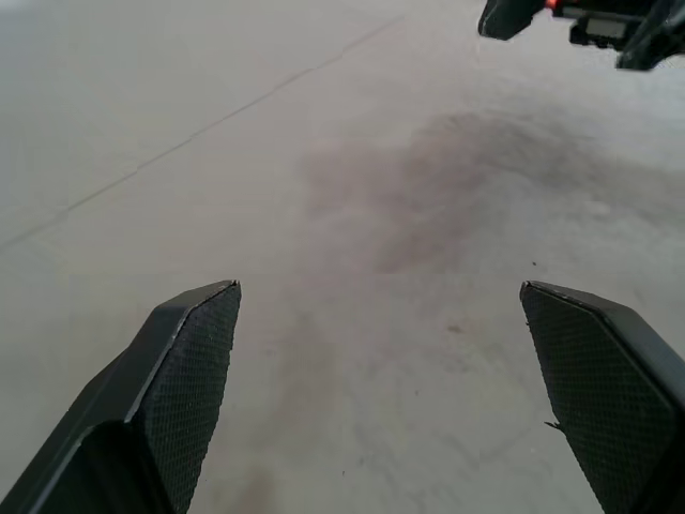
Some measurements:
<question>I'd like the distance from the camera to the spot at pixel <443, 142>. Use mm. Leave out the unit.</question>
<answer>331</answer>
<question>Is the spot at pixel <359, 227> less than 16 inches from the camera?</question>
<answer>Yes</answer>
